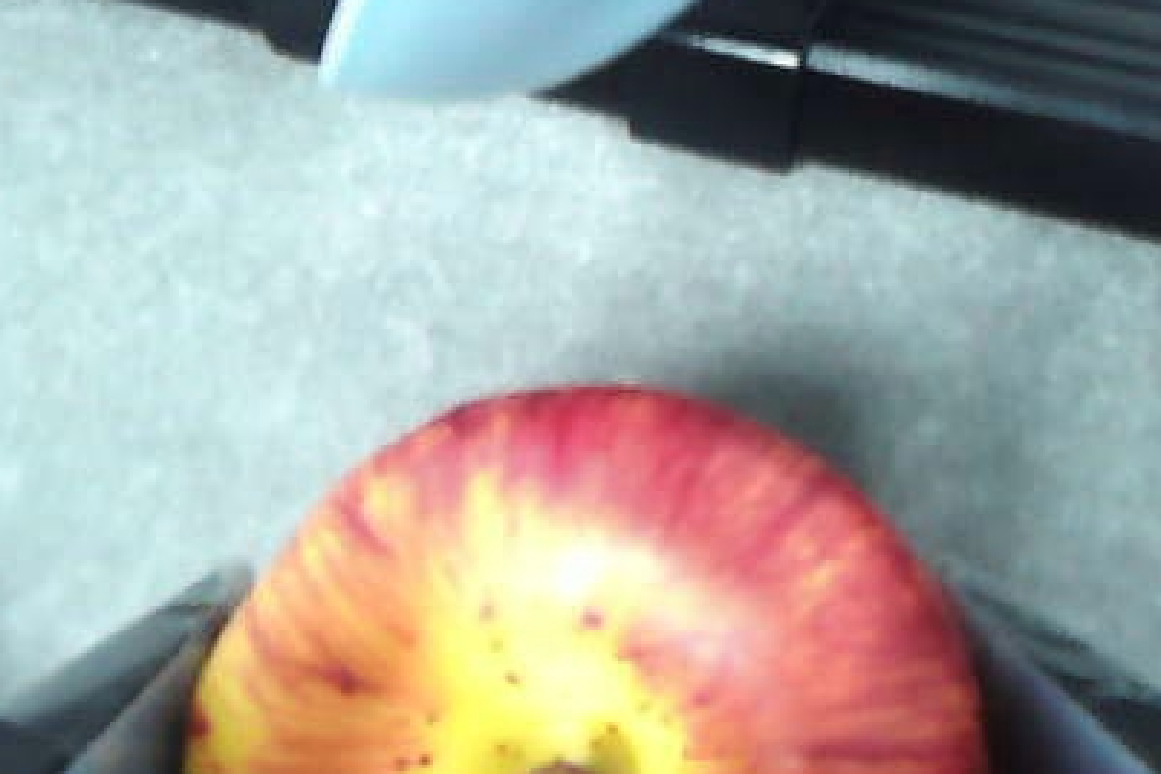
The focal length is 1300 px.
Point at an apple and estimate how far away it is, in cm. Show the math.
Location: (593, 668)
Endpoints: (192, 716), (977, 716)
Size in pixels = 977 - 192 = 785 px
True size: about 6.2 cm
Depth = focal length * true size / size in pixels = 1300 * 6.2 / 785 = 10.3 cm
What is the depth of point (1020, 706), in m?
0.109
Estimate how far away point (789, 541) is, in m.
0.101
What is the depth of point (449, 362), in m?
0.177
